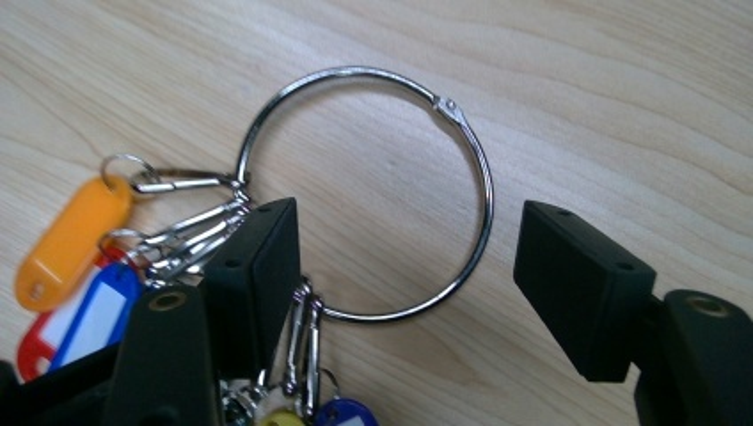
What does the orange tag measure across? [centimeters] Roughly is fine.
2

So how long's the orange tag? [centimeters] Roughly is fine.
5

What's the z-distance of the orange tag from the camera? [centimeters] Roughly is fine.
12

